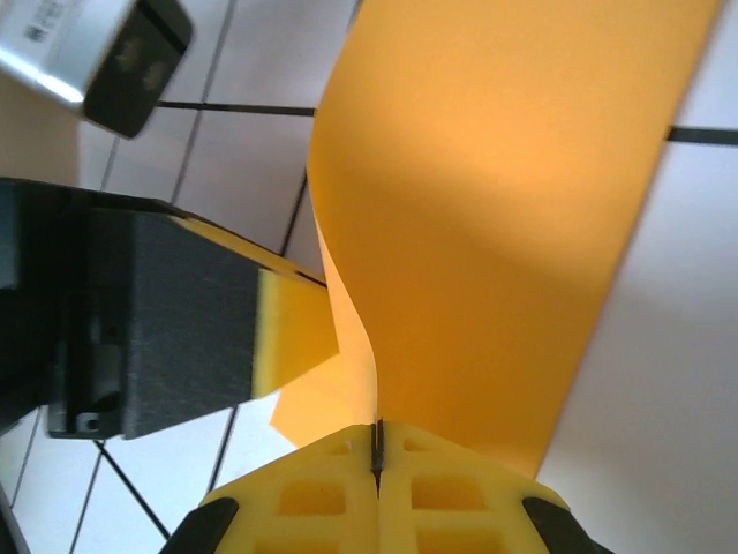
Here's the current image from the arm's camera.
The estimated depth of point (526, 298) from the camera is 0.124 m.
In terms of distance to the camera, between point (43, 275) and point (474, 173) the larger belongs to point (474, 173).
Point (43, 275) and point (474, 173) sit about 0.118 m from each other.
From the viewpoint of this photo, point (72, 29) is 0.113 m away.
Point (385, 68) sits 0.166 m from the camera.
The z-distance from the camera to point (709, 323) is 0.099 m.
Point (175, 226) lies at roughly 0.115 m from the camera.
